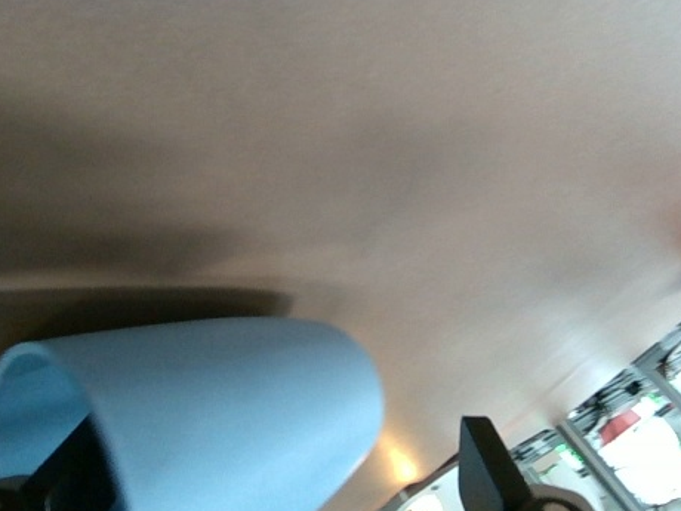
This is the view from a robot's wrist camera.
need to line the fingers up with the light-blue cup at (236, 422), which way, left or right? Confirmed: left.
